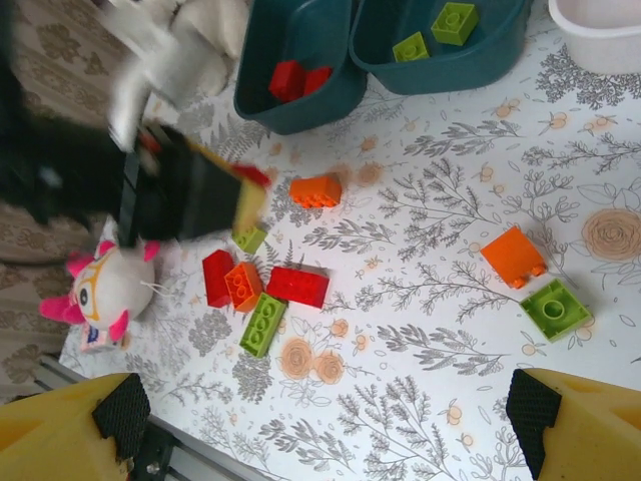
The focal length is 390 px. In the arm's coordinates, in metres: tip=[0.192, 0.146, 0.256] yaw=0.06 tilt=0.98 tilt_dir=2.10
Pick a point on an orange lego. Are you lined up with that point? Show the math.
Orange lego: pixel (513, 256)
Where the gripper would land, going straight down: (515, 396)
Offset right in the picture ≈ 0.021 m
Offset up in the picture ≈ 0.096 m
Picture right, in the arm's axes = (cos(yaw), sin(yaw)) = (cos(0.06), sin(0.06)) = (0.998, 0.060)
Picture up, in the arm's axes = (-sin(yaw), cos(yaw)) = (-0.060, 0.998)
Move = offset right × picture right + offset up × picture up = 0.021 × (0.998, 0.060) + 0.096 × (-0.060, 0.998) = (0.015, 0.097) m
New position = tip + move = (0.192, 0.146) + (0.015, 0.097) = (0.207, 0.243) m
Distance to move = √(0.015² + 0.097²) = 0.098 m
Lined up (within 0.02 m)? 0.098 ≥ 0.02, so no
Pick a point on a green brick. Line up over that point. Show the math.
Green brick: pixel (557, 313)
Where the gripper would land, going straight down: (515, 396)
Offset right in the picture ≈ 0.040 m
Offset up in the picture ≈ 0.052 m
Picture right, in the arm's axes = (cos(yaw), sin(yaw)) = (cos(0.06), sin(0.06)) = (0.998, 0.060)
Picture up, in the arm's axes = (-sin(yaw), cos(yaw)) = (-0.060, 0.998)
Move = offset right × picture right + offset up × picture up = 0.040 × (0.998, 0.060) + 0.052 × (-0.060, 0.998) = (0.037, 0.054) m
New position = tip + move = (0.192, 0.146) + (0.037, 0.054) = (0.229, 0.200) m
Distance to move = √(0.037² + 0.054²) = 0.065 m
Lined up before the move (within 0.02 m)? 0.065 ≥ 0.02, so no
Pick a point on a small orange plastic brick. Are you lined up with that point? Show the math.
Small orange plastic brick: pixel (243, 283)
Where the gripper would land, going straight down: (515, 396)
Offset right in the picture ≈ -0.258 m
Offset up in the picture ≈ 0.127 m
Picture right, in the arm's axes = (cos(yaw), sin(yaw)) = (cos(0.06), sin(0.06)) = (0.998, 0.060)
Picture up, in the arm's axes = (-sin(yaw), cos(yaw)) = (-0.060, 0.998)
Move = offset right × picture right + offset up × picture up = -0.258 × (0.998, 0.060) + 0.127 × (-0.060, 0.998) = (-0.265, 0.111) m
New position = tip + move = (0.192, 0.146) + (-0.265, 0.111) = (-0.073, 0.257) m
Distance to move = √((-0.265)² + 0.111²) = 0.287 m
Lined up (within 0.02 m)? 0.287 ≥ 0.02, so no
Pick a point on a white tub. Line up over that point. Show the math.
White tub: pixel (602, 17)
Where the gripper would land, going straight down: (515, 396)
Offset right in the picture ≈ 0.125 m
Offset up in the picture ≈ 0.290 m
Picture right, in the arm's axes = (cos(yaw), sin(yaw)) = (cos(0.06), sin(0.06)) = (0.998, 0.060)
Picture up, in the arm's axes = (-sin(yaw), cos(yaw)) = (-0.060, 0.998)
Move = offset right × picture right + offset up × picture up = 0.125 × (0.998, 0.060) + 0.290 × (-0.060, 0.998) = (0.107, 0.297) m
New position = tip + move = (0.192, 0.146) + (0.107, 0.297) = (0.299, 0.443) m
Distance to move = √(0.107² + 0.297²) = 0.316 m
Lined up before the move (within 0.02 m)? 0.316 ≥ 0.02, so no
